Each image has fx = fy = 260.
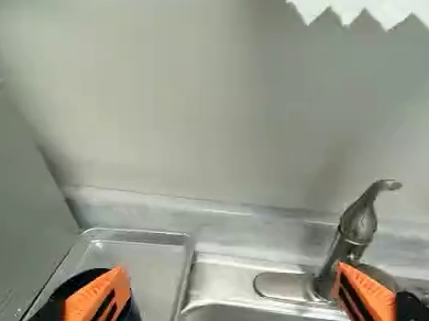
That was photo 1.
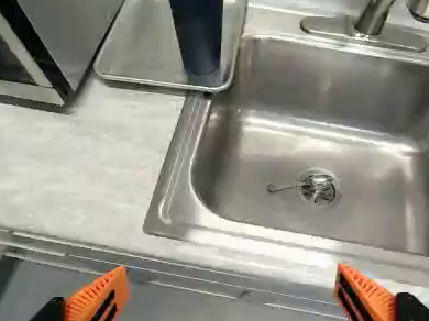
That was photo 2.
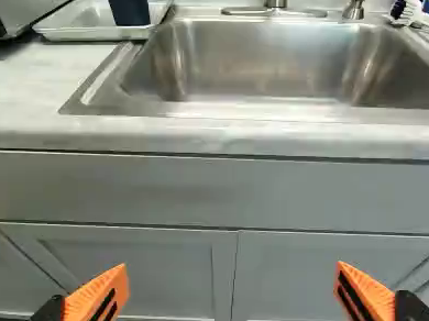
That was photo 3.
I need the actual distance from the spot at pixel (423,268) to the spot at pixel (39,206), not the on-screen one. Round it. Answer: ~78 cm
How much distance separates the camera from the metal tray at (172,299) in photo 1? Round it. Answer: ~42 cm
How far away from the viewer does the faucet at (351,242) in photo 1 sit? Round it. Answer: ~34 cm
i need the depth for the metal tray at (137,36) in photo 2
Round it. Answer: ~57 cm
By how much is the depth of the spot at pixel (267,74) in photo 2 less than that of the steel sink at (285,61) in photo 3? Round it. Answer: 9 cm
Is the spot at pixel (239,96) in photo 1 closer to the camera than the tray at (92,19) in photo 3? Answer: yes
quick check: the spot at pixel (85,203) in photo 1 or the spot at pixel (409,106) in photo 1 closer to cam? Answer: the spot at pixel (409,106) in photo 1
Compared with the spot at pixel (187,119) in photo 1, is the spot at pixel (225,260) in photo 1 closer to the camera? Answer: no
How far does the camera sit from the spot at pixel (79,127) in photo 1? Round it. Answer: ~47 cm
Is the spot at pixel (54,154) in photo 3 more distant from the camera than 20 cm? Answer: yes
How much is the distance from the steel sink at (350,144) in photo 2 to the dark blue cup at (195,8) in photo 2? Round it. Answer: ~48 cm
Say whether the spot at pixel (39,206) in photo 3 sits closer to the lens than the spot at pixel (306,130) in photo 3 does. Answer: no
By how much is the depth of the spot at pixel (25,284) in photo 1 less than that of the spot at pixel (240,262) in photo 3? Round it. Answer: 17 cm
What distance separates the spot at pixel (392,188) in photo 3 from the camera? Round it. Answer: ~38 cm
